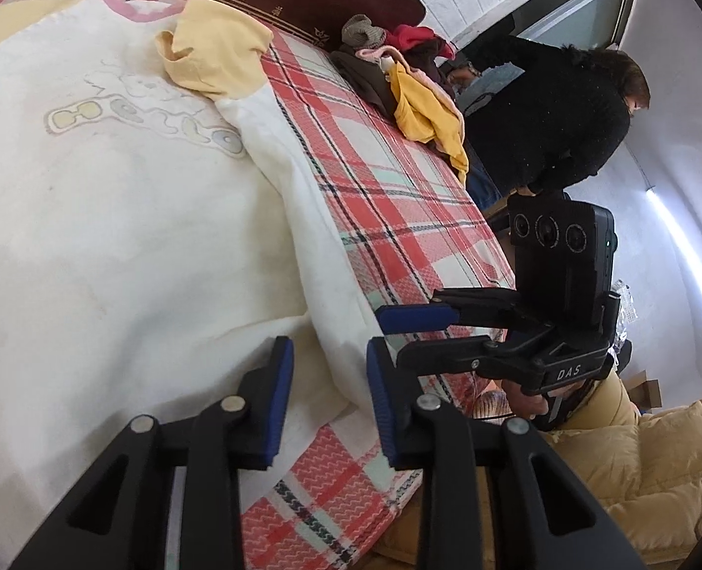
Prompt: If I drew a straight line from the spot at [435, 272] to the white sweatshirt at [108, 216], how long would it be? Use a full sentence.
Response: Taking depth into account, the spot at [435, 272] and the white sweatshirt at [108, 216] are 29 cm apart.

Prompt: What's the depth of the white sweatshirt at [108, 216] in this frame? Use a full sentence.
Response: The camera sees the white sweatshirt at [108, 216] at a depth of 9 cm.

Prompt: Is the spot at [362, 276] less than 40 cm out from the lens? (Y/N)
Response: Y

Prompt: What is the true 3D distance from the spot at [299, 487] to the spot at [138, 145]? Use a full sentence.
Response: From the spot at [299, 487] to the spot at [138, 145] it is 18 cm.

